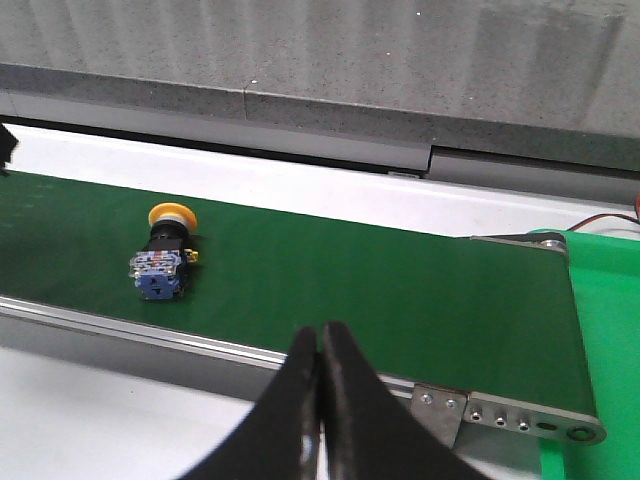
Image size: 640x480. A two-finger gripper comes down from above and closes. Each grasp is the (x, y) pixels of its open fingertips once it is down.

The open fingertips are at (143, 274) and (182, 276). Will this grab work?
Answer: No

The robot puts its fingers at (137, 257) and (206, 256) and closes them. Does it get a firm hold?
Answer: Yes

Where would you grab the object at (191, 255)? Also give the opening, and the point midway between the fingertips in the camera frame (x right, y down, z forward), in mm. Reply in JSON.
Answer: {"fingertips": [[122, 275], [203, 275]], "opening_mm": 62, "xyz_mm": [-119, 36, 381]}

